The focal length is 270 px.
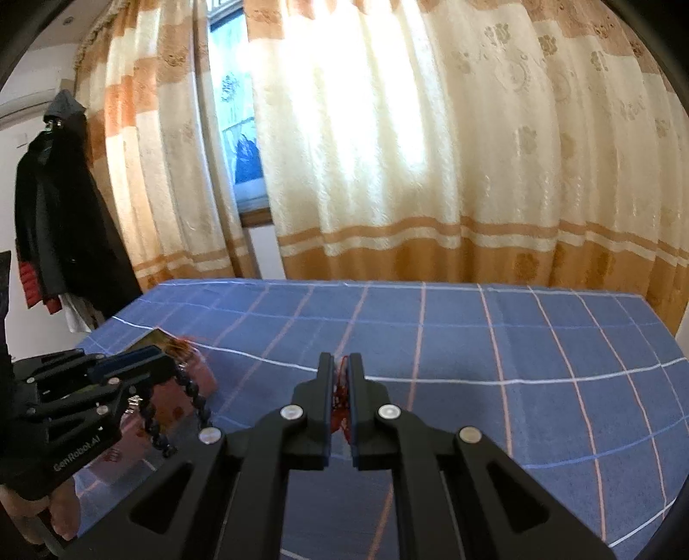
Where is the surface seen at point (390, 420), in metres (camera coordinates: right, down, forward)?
(0.016, 0.038, 0.072)

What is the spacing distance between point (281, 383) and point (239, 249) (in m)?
0.75

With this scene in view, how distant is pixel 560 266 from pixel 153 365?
0.91 m

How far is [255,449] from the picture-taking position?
0.191ft

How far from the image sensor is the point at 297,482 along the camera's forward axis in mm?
160

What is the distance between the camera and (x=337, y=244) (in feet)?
2.36

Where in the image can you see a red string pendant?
[340,401]

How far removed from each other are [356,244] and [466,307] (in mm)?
453

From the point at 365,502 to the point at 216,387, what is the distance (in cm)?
20.4

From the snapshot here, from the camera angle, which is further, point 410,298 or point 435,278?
point 435,278

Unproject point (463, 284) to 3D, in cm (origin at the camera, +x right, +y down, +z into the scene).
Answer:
(19.3, -1.4, 36.9)

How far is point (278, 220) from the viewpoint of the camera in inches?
29.99

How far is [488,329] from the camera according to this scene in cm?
27.5

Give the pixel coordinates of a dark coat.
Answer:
(56, 224)

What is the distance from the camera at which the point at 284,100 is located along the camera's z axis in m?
0.60

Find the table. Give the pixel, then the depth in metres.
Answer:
(474, 345), 0.259 metres

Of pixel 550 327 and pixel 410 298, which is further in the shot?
pixel 410 298

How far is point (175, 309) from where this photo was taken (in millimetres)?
465

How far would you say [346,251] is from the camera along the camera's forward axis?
738 mm

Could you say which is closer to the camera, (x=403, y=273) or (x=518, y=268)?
(x=518, y=268)
